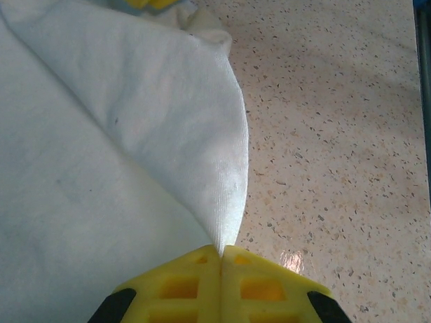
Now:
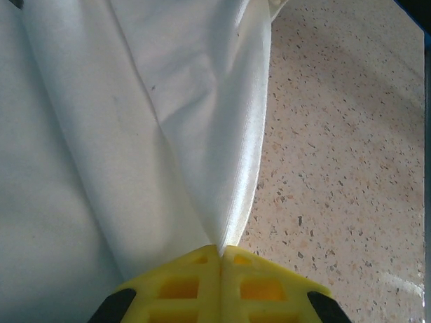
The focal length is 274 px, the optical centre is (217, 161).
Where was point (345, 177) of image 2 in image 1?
[325, 209]
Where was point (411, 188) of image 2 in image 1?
[411, 194]
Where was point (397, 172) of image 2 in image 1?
[392, 180]
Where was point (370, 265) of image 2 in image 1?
[366, 309]
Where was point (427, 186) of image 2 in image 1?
out of view
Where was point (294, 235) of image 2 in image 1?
hidden
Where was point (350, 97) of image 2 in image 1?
[325, 107]
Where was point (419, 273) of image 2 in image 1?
out of view
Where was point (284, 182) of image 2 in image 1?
[250, 240]
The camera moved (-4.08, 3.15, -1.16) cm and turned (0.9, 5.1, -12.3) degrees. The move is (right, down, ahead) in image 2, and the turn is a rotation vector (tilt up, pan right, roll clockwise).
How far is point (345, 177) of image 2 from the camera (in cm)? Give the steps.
Same point in image 1: (325, 209)
Lens distortion: small
Without the rotation = (325, 209) rotated by (-0.9, -5.1, 12.3) degrees = (286, 231)
Shift in x = 286 - 345 = -59 px
Pixels from centre = 286 - 217 = 69 px
Depth = (focal length * move right - pixels from centre * move ahead) / shift = (274 * (-4.08) - 69 * (-1.16)) / (-59) = (-1117.92 - (-80.04)) / (-59) = -1037.88 / (-59) = 17.6 cm
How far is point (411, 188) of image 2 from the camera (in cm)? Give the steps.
Same point in image 1: (411, 194)
Lens distortion: small
Without the rotation = (411, 194) rotated by (-0.9, -5.1, 12.3) degrees = (366, 232)
Shift in x = 366 - 411 = -45 px
Pixels from centre = 366 - 217 = 149 px
Depth = (focal length * move right - pixels from centre * move ahead) / shift = (274 * (-4.08) - 149 * (-1.16)) / (-45) = (-1117.92 - (-172.84)) / (-45) = -945.08 / (-45) = 21.0 cm
